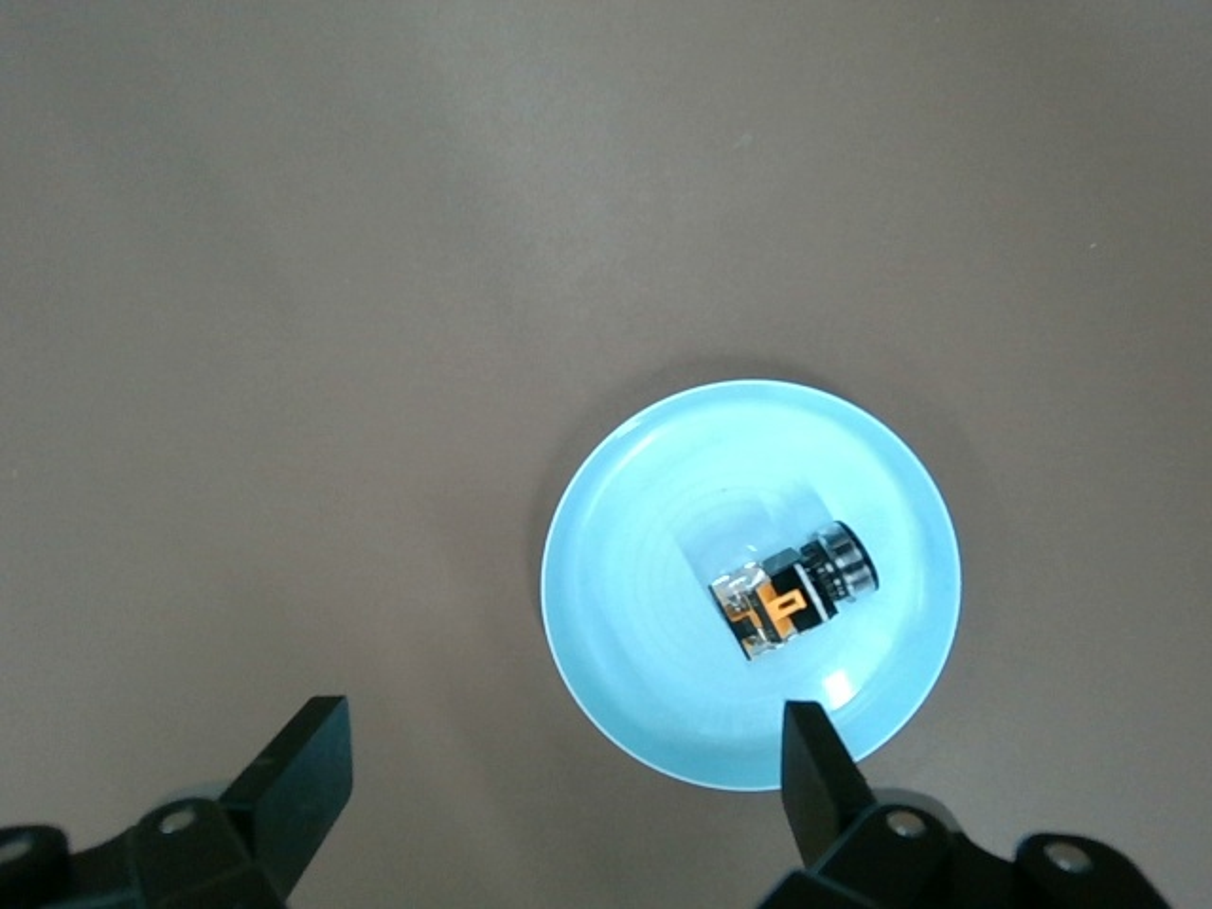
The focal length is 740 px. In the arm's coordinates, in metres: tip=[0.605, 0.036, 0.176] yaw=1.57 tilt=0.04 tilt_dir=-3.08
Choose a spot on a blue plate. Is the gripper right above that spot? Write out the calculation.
Blue plate: pixel (627, 608)
Going straight down, the gripper lands at: (591, 580)
Gap right in the picture ≈ 0.017 m
Gap up in the picture ≈ -0.014 m
Picture right, in the arm's axes = (cos(yaw), sin(yaw)) = (cos(1.57), sin(1.57)) = (0.001, 1.000)
Picture up, in the arm's axes = (-sin(yaw), cos(yaw)) = (-1.000, 0.001)
Move = gap right · picture right + gap up · picture up = 0.017 · (0.001, 1.000) + (-0.014) · (-1.000, 0.001) = (0.014, 0.017) m
Target = tip + move = (0.605, 0.036) + (0.014, 0.017) = (0.619, 0.053) m
Distance to move = √(0.014² + 0.017²) = 0.022 m
Lined up (within 0.02 m)? 0.022 ≥ 0.02, so no
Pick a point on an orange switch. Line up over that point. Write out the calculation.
Orange switch: pixel (796, 589)
Going straight down, the gripper lands at: (591, 580)
Gap right in the picture ≈ 0.087 m
Gap up in the picture ≈ 0.001 m
Picture right, in the arm's axes = (cos(yaw), sin(yaw)) = (cos(1.57), sin(1.57)) = (0.001, 1.000)
Picture up, in the arm's axes = (-sin(yaw), cos(yaw)) = (-1.000, 0.001)
Move = gap right · picture right + gap up · picture up = 0.087 · (0.001, 1.000) + 0.001 · (-1.000, 0.001) = (-0.001, 0.087) m
Target = tip + move = (0.605, 0.036) + (-0.001, 0.087) = (0.604, 0.123) m
Distance to move = √((-0.001)² + 0.087²) = 0.087 m
Already lined up (within 0.02 m)? 0.087 ≥ 0.02, so no
